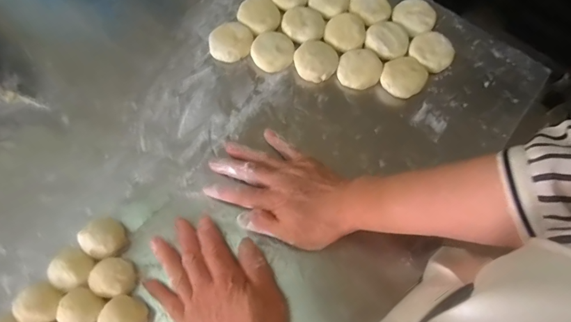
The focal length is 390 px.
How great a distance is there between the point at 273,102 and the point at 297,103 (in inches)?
1.25

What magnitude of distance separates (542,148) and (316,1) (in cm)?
35.9

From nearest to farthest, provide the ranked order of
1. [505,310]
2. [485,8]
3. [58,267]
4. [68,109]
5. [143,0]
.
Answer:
[505,310], [58,267], [68,109], [143,0], [485,8]

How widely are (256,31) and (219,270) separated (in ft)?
1.044

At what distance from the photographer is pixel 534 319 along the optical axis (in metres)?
0.199

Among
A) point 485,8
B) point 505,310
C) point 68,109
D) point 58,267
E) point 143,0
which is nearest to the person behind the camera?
point 505,310

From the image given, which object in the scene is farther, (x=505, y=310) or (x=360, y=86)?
(x=360, y=86)

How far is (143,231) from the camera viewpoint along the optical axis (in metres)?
0.459

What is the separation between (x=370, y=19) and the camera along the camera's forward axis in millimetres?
538

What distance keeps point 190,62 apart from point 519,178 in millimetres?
412

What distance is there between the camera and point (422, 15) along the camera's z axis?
0.539 metres

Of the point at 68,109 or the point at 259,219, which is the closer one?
the point at 259,219

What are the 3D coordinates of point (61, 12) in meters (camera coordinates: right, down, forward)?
(-0.316, -0.209, 0.555)

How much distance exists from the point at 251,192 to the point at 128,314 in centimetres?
17.5

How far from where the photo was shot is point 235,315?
0.367 metres

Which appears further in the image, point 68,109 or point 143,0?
point 143,0

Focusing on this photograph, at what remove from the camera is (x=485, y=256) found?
37.0 cm

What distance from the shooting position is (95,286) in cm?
40.7

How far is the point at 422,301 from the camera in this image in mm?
342

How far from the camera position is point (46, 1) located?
0.562 metres

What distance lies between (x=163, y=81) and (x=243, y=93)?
0.107 m

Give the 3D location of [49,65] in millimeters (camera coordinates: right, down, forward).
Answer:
(-317, -128, 527)

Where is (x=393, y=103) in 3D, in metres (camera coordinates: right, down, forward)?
(0.144, -0.076, 0.523)
